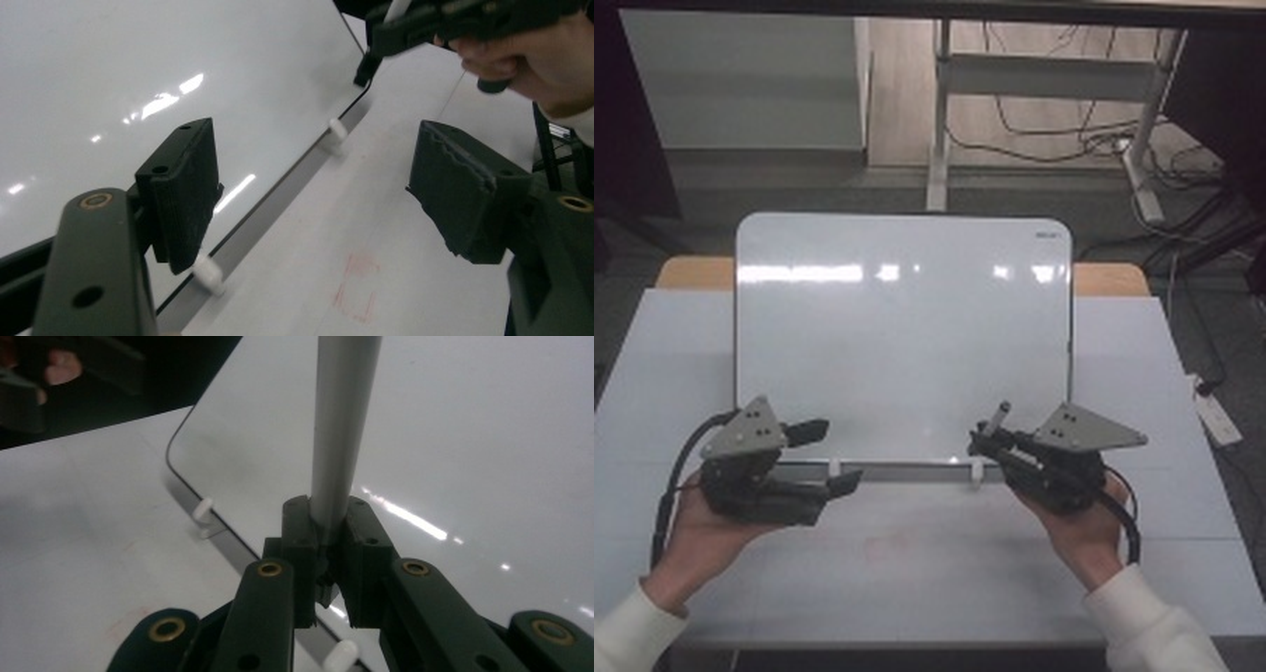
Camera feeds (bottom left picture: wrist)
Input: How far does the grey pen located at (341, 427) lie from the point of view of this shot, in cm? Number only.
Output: 6.8
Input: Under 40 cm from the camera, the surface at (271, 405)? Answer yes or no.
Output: Yes.
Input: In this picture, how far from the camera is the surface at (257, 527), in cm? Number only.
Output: 23.6
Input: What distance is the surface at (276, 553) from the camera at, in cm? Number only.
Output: 8.2
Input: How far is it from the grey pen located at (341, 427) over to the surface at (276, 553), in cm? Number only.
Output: 3.7
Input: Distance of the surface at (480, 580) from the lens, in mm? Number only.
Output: 150
